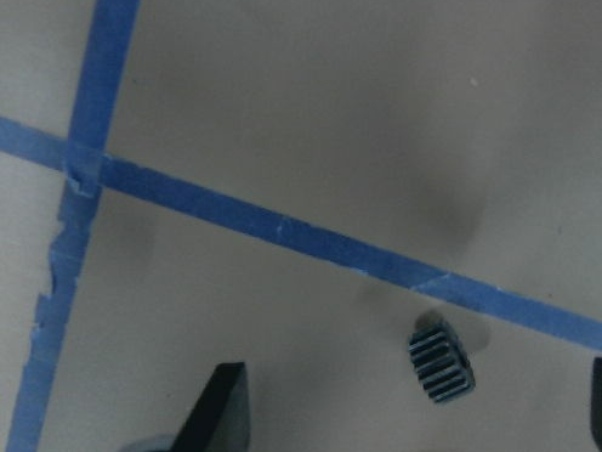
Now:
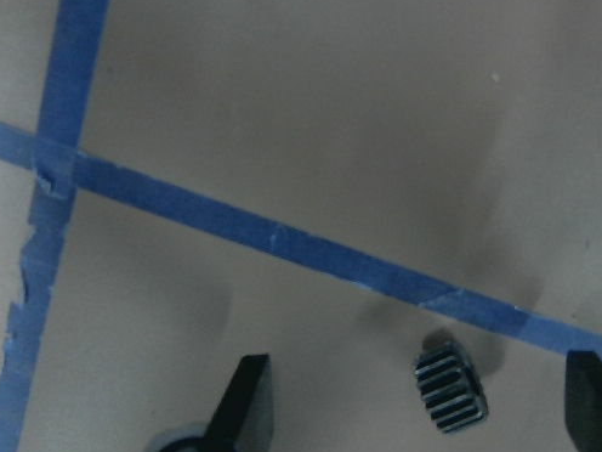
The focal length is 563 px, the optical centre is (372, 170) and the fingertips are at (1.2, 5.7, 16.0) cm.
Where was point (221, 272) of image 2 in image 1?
[232, 262]
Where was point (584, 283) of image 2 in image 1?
[558, 265]
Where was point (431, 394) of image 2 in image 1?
[423, 366]
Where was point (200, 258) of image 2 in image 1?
[213, 249]
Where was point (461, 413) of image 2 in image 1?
[451, 383]
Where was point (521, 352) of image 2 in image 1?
[504, 329]
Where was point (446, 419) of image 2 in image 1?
[436, 389]
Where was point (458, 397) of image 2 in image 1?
[447, 369]
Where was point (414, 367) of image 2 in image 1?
[407, 344]
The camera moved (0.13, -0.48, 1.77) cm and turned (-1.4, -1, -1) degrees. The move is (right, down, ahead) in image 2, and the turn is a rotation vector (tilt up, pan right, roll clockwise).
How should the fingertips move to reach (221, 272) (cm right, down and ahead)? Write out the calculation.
Same point in image 1: (232, 262)
Lens distortion: small
With the camera's turn undone = (232, 262) rotated by (1.4, 1, 1) degrees = (241, 245)
Disparity in y = 245 - 272 = -27 px
Pixels from centre = 245 - 170 = 75 px
Depth = (focal length * move down - pixels from centre * move ahead) / disparity = (563 * (-0.48) - 75 * 1.77) / (-27) = (-270.24 - 132.75) / (-27) = -402.99 / (-27) = 14.9 cm
Right of the camera = (x - centre x) * depth / focal length = (221 - 372) * 14.9 / 563 = -4.0 cm
Down from the camera = (y - centre y) * depth / focal length = (272 - 170) * 14.9 / 563 = 2.7 cm
Offset = (right, down, depth) - fingertips = (-4.0, 2.7, 14.9) - (1.2, 5.7, 16.0) = (-5.2, -3.0, -1.1) cm
Between the fingers? no
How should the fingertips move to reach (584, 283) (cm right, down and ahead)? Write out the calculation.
Same point in image 1: (558, 265)
Lens distortion: small
With the camera's turn undone = (558, 265) rotated by (1.4, 1, 1) degrees = (567, 255)
Disparity in y = 255 - 283 = -28 px
Pixels from centre = 255 - 170 = 85 px
Depth = (focal length * move down - pixels from centre * move ahead) / disparity = (563 * (-0.48) - 85 * 1.77) / (-28) = (-270.24 - 150.45) / (-28) = -420.69 / (-28) = 15.0 cm
Right of the camera = (x - centre x) * depth / focal length = (584 - 372) * 15.0 / 563 = 5.6 cm
Down from the camera = (y - centre y) * depth / focal length = (283 - 170) * 15.0 / 563 = 3.0 cm
Offset = (right, down, depth) - fingertips = (5.6, 3.0, 15.0) - (1.2, 5.7, 16.0) = (4.4, -2.7, -1.0) cm
Between the fingers? no
